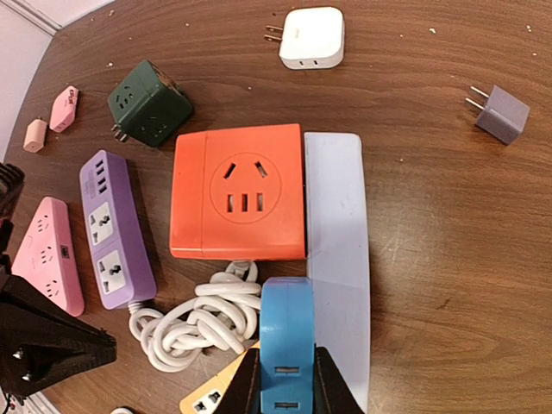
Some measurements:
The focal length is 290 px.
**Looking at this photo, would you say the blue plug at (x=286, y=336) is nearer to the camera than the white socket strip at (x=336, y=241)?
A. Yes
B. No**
A

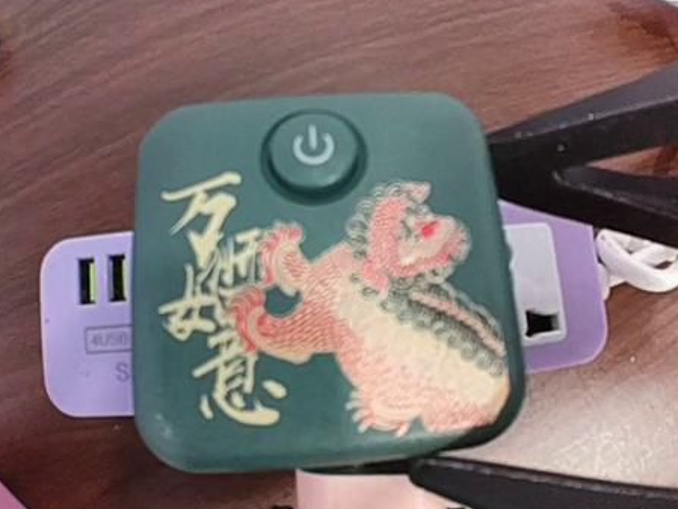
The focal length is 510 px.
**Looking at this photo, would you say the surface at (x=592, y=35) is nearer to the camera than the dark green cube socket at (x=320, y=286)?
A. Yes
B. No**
B

